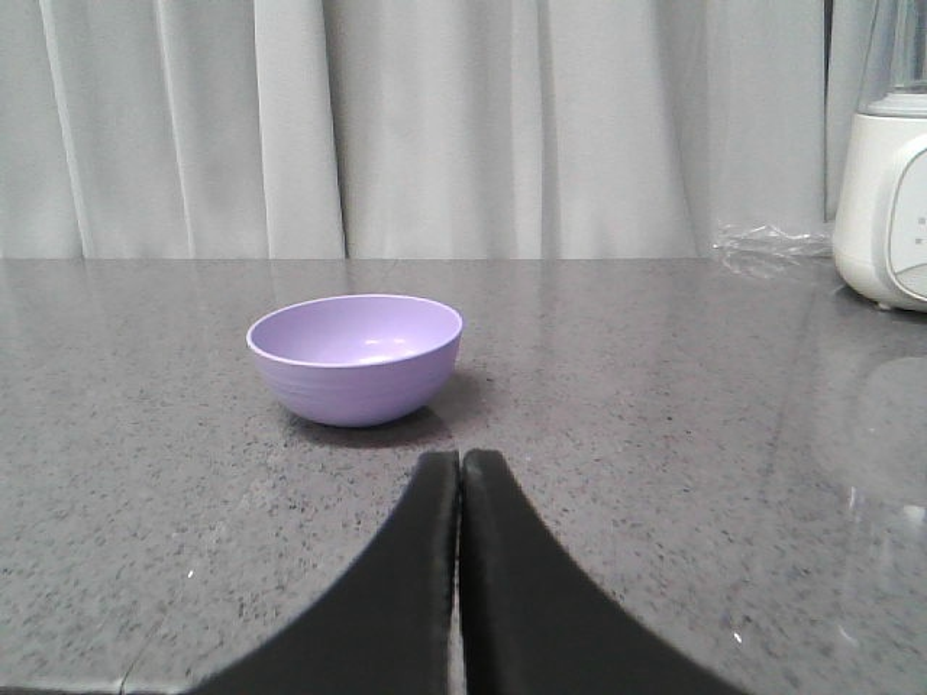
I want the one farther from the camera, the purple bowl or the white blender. the white blender
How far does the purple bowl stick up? around 0.058 metres
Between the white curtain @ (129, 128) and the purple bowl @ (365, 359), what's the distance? around 0.538 metres
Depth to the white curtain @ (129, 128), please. around 0.843 metres
